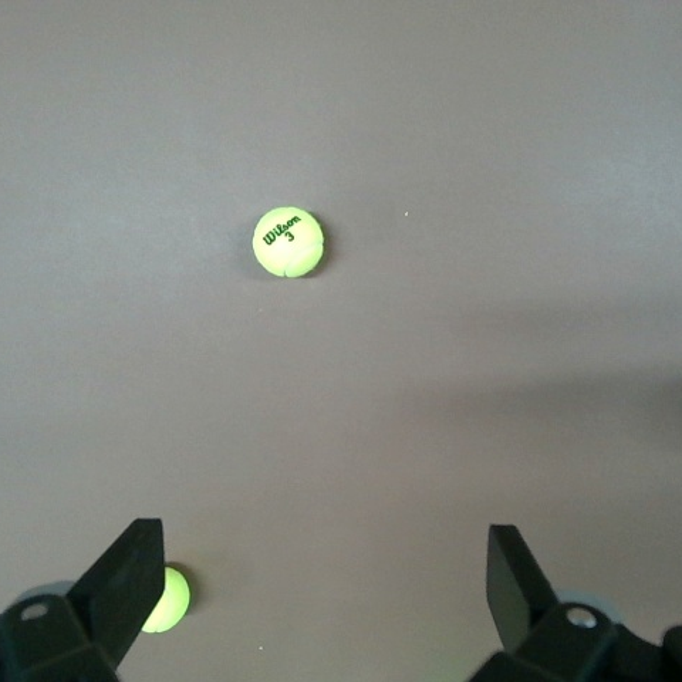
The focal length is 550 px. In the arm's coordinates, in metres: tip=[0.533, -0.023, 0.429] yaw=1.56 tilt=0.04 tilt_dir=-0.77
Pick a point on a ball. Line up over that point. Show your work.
Ball: pixel (289, 240)
Where the gripper would land: (362, 358)
Offset right in the image ≈ -0.064 m
Offset up in the image ≈ 0.121 m
Image right, in the arm's axes = (cos(yaw), sin(yaw)) = (cos(1.56), sin(1.56)) = (0.011, 1.000)
Image up, in the arm's axes = (-sin(yaw), cos(yaw)) = (-1.000, 0.011)
Move = offset right × image right + offset up × image up = -0.064 × (0.011, 1.000) + 0.121 × (-1.000, 0.011) = (-0.122, -0.063) m
New position = tip + move = (0.533, -0.023) + (-0.122, -0.063) = (0.411, -0.086) m
Distance to move = √((-0.122)² + (-0.063)²) = 0.137 m
Lined up before moving (within 0.02 m)? 0.137 ≥ 0.02, so no
